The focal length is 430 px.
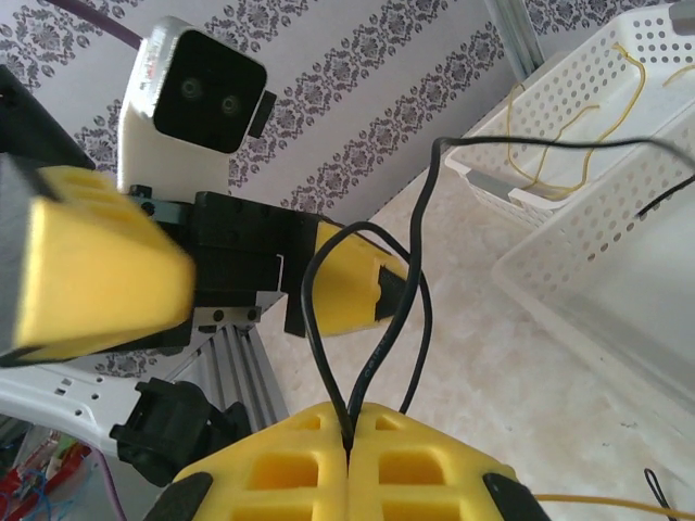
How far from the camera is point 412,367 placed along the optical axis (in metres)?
0.45

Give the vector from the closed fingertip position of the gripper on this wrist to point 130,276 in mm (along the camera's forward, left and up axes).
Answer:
(2, 49, 33)

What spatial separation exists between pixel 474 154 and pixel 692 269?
275 mm

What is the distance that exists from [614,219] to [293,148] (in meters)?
0.49

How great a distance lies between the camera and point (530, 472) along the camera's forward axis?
12.39 inches

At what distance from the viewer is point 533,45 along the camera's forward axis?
75.9 cm

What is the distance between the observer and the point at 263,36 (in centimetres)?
62.8

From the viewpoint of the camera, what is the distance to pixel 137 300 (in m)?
0.10

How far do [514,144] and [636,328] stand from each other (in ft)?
0.98

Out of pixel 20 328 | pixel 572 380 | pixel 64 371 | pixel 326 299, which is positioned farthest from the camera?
pixel 64 371

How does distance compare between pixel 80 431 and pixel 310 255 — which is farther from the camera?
pixel 80 431

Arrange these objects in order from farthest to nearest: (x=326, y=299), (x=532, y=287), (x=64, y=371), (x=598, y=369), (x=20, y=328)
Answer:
(x=64, y=371) → (x=532, y=287) → (x=598, y=369) → (x=326, y=299) → (x=20, y=328)

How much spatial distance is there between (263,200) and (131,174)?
1.791 feet

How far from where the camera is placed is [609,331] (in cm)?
35.0

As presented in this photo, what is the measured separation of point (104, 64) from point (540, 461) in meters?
0.68

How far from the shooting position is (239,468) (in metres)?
0.07

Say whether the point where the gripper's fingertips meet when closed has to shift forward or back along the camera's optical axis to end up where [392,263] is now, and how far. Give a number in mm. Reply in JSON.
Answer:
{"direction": "forward", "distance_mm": 98}

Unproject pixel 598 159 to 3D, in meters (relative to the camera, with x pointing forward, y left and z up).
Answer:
(0.495, -0.293, 0.124)

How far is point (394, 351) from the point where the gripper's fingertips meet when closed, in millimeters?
397

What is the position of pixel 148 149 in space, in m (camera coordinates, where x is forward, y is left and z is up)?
(0.175, 0.082, 0.048)

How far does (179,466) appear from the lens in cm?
40.2

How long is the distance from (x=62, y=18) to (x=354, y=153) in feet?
1.46

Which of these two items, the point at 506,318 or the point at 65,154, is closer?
the point at 65,154

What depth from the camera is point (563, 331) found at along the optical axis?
0.29m

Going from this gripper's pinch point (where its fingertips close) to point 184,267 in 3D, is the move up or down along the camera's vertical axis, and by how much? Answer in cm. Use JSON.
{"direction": "up", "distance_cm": 3.5}

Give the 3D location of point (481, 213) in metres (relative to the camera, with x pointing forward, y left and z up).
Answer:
(0.559, -0.175, 0.068)

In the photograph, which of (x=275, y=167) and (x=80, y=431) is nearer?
(x=80, y=431)
